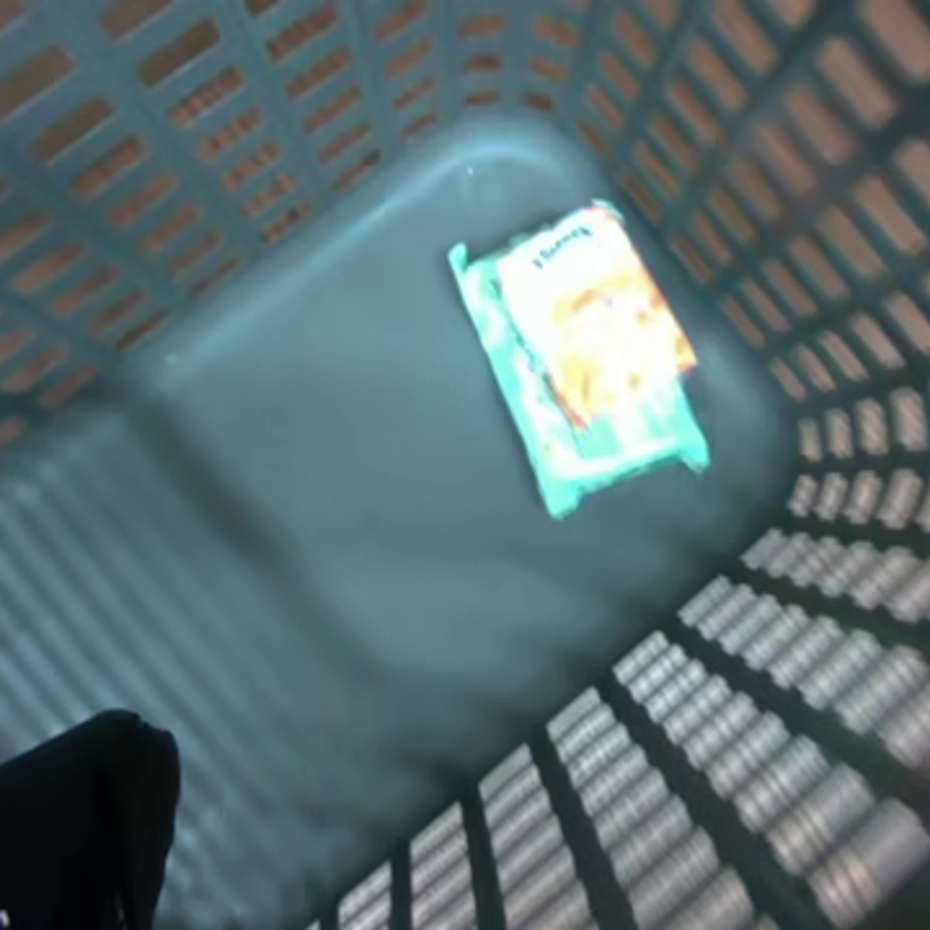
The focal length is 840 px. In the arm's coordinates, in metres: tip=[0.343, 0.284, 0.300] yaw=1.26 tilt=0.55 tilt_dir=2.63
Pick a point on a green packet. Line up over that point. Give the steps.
Green packet: pixel (639, 437)
Spot straight below the gripper: (474, 596)
Offset right in the image ≈ 0.065 m
Offset up in the image ≈ 0.067 m
Image right, in the arm's axes = (cos(yaw), sin(yaw)) = (cos(1.26), sin(1.26)) = (0.306, 0.952)
Image up, in the arm's axes = (-sin(yaw), cos(yaw)) = (-0.952, 0.306)
Move = offset right × image right + offset up × image up = 0.065 × (0.306, 0.952) + 0.067 × (-0.952, 0.306) = (-0.044, 0.082) m
Target = tip + move = (0.343, 0.284) + (-0.044, 0.082) = (0.299, 0.366) m
Length of the move = √((-0.044)² + 0.082²) = 0.093 m
Already lined up (within 0.02 m)? 0.093 ≥ 0.02, so no
